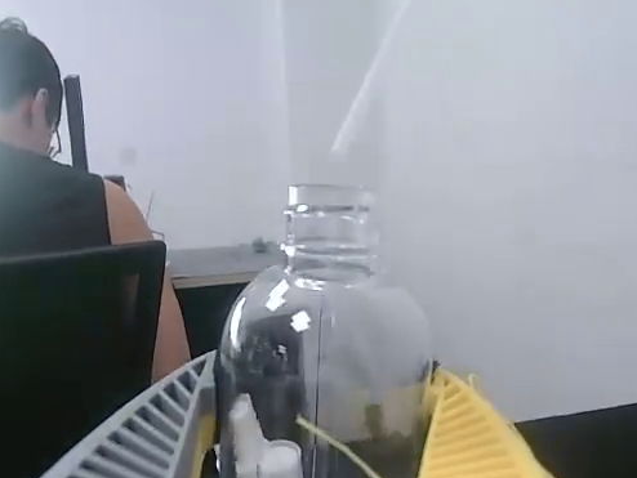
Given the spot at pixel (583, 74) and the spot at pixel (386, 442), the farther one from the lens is the spot at pixel (583, 74).
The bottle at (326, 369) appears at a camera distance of 0.11m.
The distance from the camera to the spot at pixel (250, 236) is 2.10m.
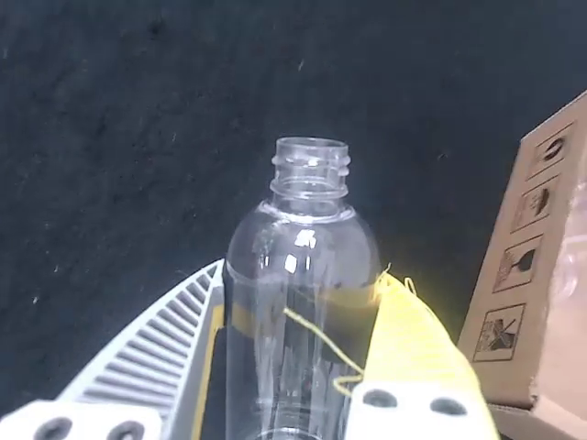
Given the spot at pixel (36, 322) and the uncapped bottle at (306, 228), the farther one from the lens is the spot at pixel (36, 322).
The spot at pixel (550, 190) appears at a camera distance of 0.18m.
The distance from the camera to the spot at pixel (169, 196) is 0.18m.
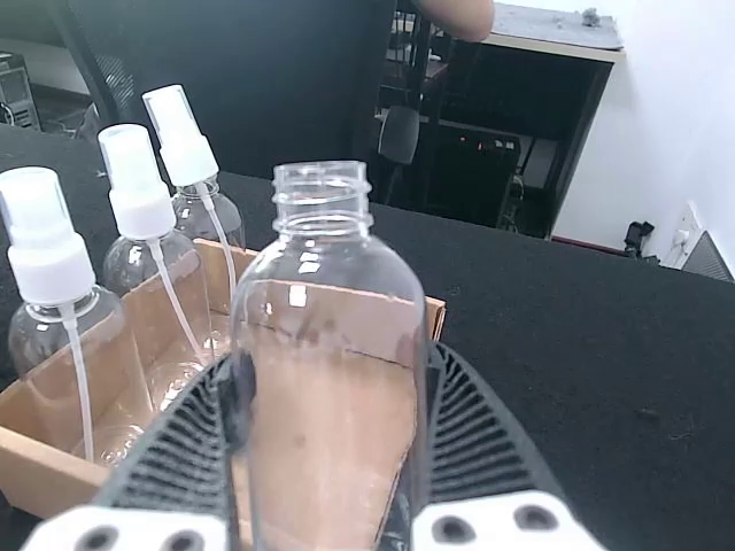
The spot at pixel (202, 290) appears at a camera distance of 0.24m.
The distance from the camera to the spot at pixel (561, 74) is 1.52m.
